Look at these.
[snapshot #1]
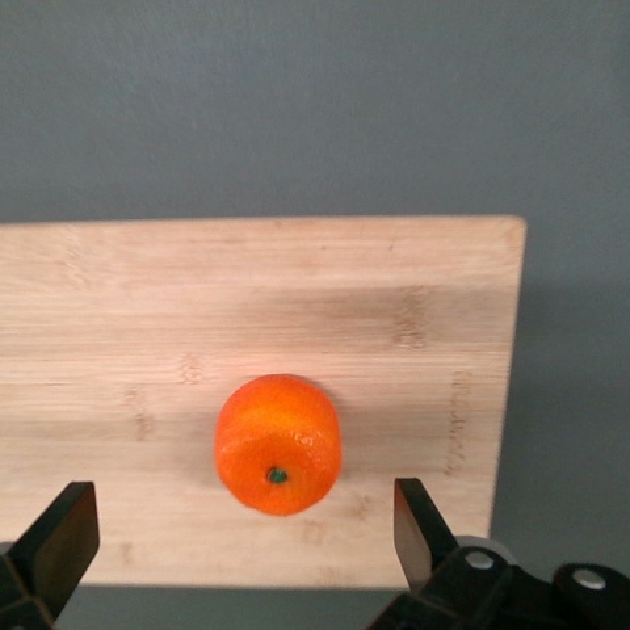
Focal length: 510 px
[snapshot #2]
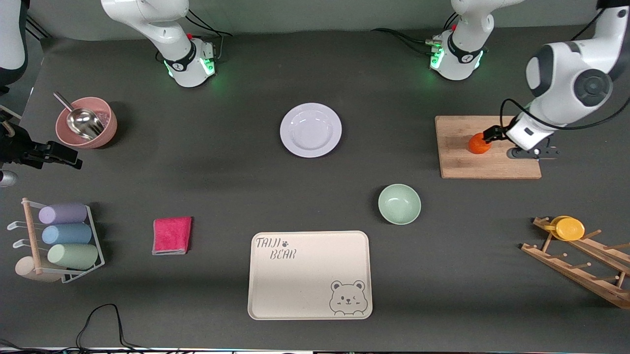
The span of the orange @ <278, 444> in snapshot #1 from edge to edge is 64 mm.
